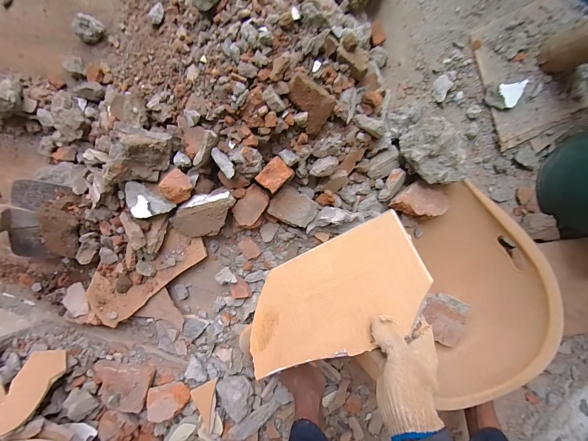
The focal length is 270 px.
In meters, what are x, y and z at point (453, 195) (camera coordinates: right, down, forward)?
(0.355, -0.056, 0.602)

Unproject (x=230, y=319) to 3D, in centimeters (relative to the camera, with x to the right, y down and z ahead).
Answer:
(-15.2, 23.8, 65.3)

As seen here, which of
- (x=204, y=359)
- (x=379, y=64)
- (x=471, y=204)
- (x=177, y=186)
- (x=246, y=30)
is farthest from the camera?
(x=204, y=359)

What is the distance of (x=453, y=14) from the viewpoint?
54.3cm

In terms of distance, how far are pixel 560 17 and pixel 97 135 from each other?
94.5 cm

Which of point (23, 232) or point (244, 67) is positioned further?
point (23, 232)

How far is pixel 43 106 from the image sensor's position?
0.54 metres

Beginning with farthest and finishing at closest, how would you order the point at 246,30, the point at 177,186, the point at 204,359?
1. the point at 204,359
2. the point at 177,186
3. the point at 246,30

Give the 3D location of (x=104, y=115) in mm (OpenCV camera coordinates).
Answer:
(-373, -206, 535)

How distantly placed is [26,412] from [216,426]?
0.37m

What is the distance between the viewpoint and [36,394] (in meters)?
0.52

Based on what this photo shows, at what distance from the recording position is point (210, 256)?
63.9 centimetres

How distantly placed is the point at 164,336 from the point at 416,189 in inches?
26.50

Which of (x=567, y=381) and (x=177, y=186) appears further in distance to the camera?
(x=567, y=381)

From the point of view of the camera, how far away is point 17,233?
0.56 metres

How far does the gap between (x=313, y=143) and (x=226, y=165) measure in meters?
0.16

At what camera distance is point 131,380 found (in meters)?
0.60

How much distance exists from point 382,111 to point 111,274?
0.66 metres

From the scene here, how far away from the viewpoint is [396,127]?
553mm

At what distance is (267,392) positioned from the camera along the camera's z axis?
0.65m

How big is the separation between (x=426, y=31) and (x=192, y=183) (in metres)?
0.56

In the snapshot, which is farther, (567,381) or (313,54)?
(567,381)

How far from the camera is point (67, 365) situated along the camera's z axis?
1.904ft
